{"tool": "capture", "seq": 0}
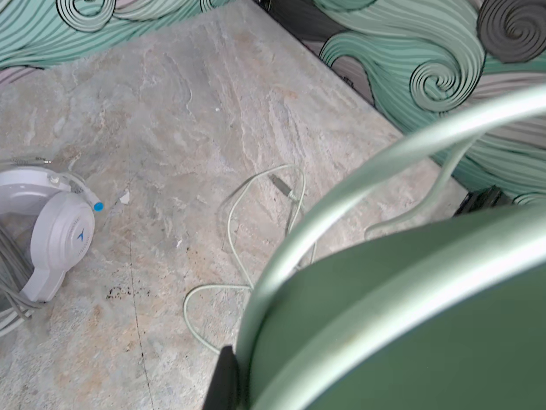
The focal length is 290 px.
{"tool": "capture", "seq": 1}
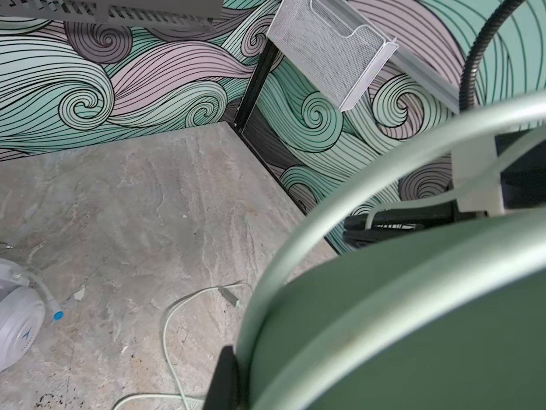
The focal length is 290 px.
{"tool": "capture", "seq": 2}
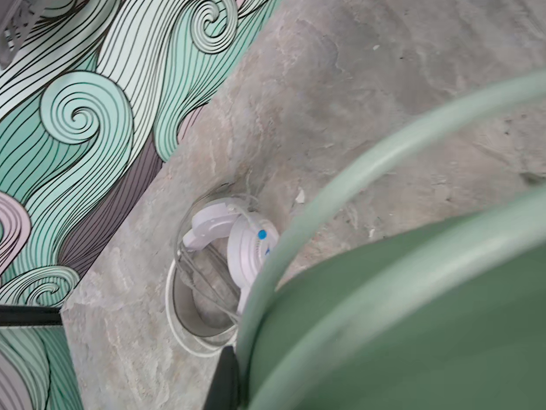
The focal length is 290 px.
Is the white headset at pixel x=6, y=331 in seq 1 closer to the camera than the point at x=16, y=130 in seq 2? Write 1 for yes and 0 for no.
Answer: 1
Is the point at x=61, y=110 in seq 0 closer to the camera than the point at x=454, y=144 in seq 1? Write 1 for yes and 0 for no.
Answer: 0
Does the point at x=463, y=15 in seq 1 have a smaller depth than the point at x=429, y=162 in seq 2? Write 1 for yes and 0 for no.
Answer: 0
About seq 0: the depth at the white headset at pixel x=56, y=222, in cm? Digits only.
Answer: 32.4
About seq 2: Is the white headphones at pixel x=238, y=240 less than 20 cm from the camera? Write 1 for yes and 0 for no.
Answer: 0
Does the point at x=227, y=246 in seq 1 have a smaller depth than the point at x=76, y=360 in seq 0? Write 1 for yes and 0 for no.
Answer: 0
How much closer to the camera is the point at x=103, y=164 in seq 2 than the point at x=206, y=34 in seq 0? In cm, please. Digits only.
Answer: 10.1
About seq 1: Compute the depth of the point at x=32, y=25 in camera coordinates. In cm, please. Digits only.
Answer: 43.4
